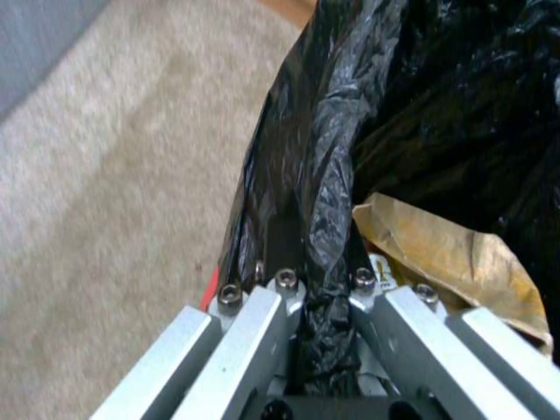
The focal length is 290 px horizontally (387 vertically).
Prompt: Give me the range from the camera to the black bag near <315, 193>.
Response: Roughly 10.1cm.

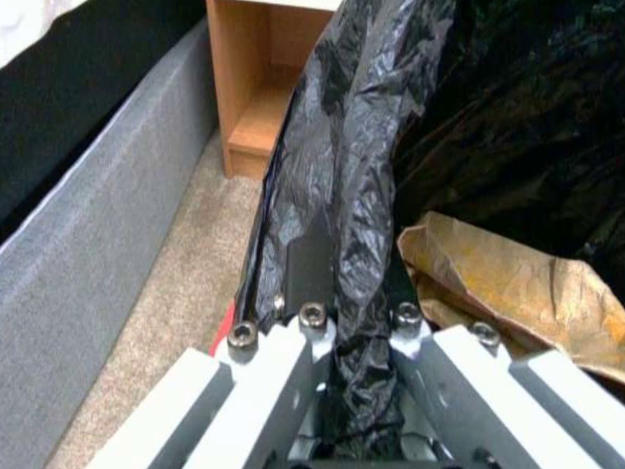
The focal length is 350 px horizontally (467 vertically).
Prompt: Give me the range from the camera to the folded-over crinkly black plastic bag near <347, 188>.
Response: Roughly 10.1cm.

